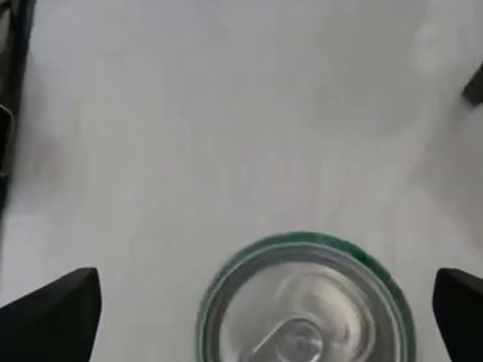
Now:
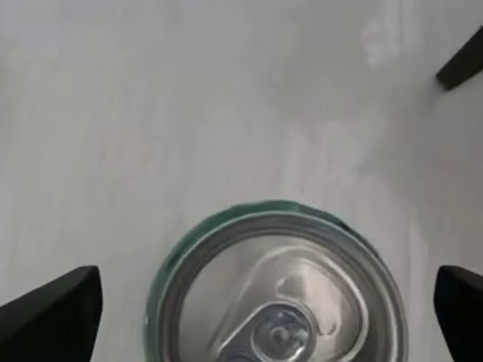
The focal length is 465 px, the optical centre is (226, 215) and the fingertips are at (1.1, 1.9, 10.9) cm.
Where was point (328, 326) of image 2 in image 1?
[340, 335]
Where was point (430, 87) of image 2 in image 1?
[459, 103]
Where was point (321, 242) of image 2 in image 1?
[334, 267]
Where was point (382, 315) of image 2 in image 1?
[387, 326]
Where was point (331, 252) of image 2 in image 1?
[343, 275]
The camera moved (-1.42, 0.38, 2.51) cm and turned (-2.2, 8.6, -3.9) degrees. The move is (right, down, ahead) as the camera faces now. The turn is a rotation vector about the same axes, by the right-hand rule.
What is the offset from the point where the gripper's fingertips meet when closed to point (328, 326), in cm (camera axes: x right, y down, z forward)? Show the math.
Match in image 1: (340, 335)
Lens distortion: small
Corrected for the turn = (340, 335) rotated by (2.2, -8.6, 3.9) degrees = (260, 318)
Shift in x = 260 − 328 = -68 px
Pixels from centre = 260 − 226 = 34 px
Depth = (focal length × move right − pixels from centre × move ahead) ÷ shift = (465 × (-1.42) − 34 × 2.51) ÷ (-68) = (-660.3 − 85.34) ÷ (-68) = -745.64 ÷ (-68) = 11.0 cm
Right of the camera = (x − centre x) × depth ÷ focal length = (328 − 226) × 11.0 ÷ 465 = 2.4 cm
Down from the camera = (y − centre y) × depth ÷ focal length = (326 − 215) × 11.0 ÷ 465 = 2.6 cm
Offset = (right, down, depth) − fingertips = (2.4, 2.6, 11.0) − (1.1, 1.9, 10.9) = (1.3, 0.7, 0.1) cm
If I closed now, would that point be between the fingertips? yes
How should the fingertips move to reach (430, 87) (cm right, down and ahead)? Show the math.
Match in image 1: (459, 103)
Lens distortion: small
Corrected for the turn = (459, 103) rotated by (2.2, -8.6, 3.9) degrees = (386, 104)
Shift in x = 386 − 430 = -44 px
Pixels from centre = 386 − 226 = 160 px
Depth = (focal length × move right − pixels from centre × move ahead) ÷ shift = (465 × (-1.42) − 160 × 2.51) ÷ (-44) = (-660.3 − 401.6) ÷ (-44) = -1061.9 ÷ (-44) = 24.1 cm
Right of the camera = (x − centre x) × depth ÷ focal length = (430 − 226) × 24.1 ÷ 465 = 10.6 cm
Down from the camera = (y − centre y) × depth ÷ focal length = (87 − 215) × 24.1 ÷ 465 = -6.6 cm
Offset = (right, down, depth) − fingertips = (10.6, -6.6, 24.1) − (1.1, 1.9, 10.9) = (9.5, -8.5, 13.2) cm
If I closed now, would that point be between the fingertips? no
